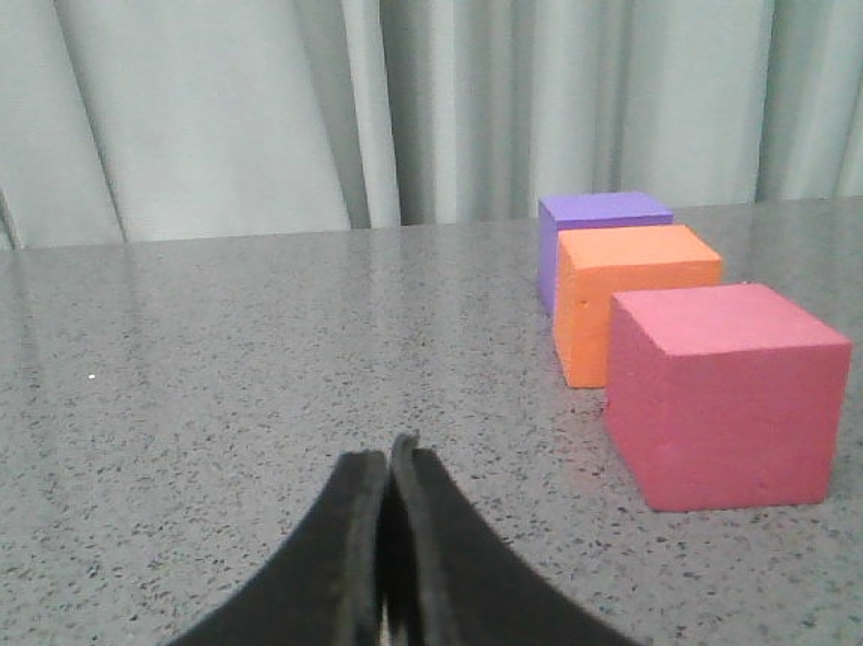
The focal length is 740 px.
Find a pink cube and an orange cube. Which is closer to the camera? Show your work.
Pink cube: pixel (726, 377), depth ~ 23.3 cm
Orange cube: pixel (603, 262), depth ~ 32.3 cm
Depths: 23.3 < 32.3
Answer: pink cube
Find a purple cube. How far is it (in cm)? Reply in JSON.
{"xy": [589, 210], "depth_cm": 41.1}
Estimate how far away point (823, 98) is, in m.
0.606
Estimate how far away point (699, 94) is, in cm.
61.3
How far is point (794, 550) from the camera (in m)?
0.231
